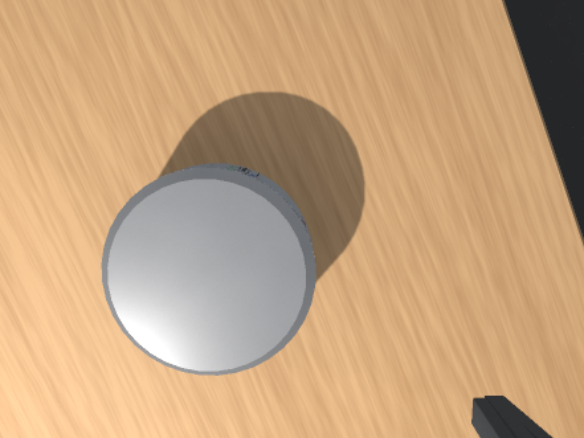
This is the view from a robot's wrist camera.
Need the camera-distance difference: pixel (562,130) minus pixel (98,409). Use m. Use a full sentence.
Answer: Along the optical axis, pixel (562,130) is offset behind pixel (98,409) by 0.604 meters.
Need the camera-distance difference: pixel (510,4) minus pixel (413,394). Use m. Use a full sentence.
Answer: Along the optical axis, pixel (510,4) is offset behind pixel (413,394) by 0.594 meters.
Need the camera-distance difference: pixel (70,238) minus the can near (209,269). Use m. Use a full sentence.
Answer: Along the optical axis, pixel (70,238) is offset behind the can near (209,269) by 0.033 meters.
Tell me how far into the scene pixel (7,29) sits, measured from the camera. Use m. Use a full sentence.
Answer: Pixel (7,29) sits 0.193 meters from the camera.
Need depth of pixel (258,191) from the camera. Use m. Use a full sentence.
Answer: The range from the camera to pixel (258,191) is 0.173 meters.
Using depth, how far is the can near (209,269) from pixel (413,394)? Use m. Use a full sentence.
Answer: The Euclidean distance from the can near (209,269) to pixel (413,394) measures 0.121 meters.
